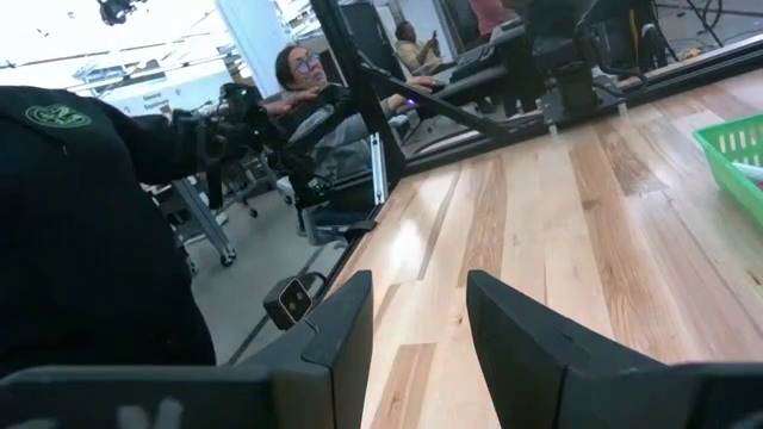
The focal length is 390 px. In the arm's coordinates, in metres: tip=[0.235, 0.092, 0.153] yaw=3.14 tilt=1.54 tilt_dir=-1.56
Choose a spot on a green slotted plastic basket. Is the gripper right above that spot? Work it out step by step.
Green slotted plastic basket: at (732, 138)
Spot straight below the gripper: below the image
Offset right in the image ≈ 0.289 m
Offset up in the image ≈ 0.259 m
Image right, in the arm's axes = (cos(yaw), sin(yaw)) = (cos(3.14), sin(3.14)) = (-1.000, 0.002)
Image up, in the arm's axes = (-sin(yaw), cos(yaw)) = (-0.002, -1.000)
Move = offset right * image right + offset up * image up = 0.289 * (-1.000, 0.002) + 0.259 * (-0.002, -1.000) = (-0.290, -0.258) m
Target = tip + move = (0.235, 0.092) + (-0.290, -0.258) = (-0.055, -0.166) m
Distance to move = sqrt((-0.290)^2 + (-0.258)^2) = 0.388 m
Lined up (within 0.02 m)? 0.388 >= 0.02, so no
